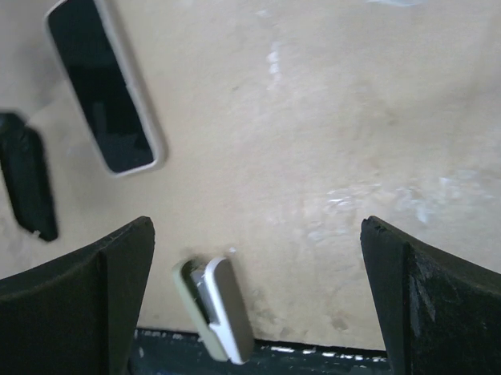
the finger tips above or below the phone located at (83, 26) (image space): below
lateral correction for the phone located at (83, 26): left
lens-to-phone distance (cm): 27.9
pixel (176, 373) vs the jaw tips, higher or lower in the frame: lower
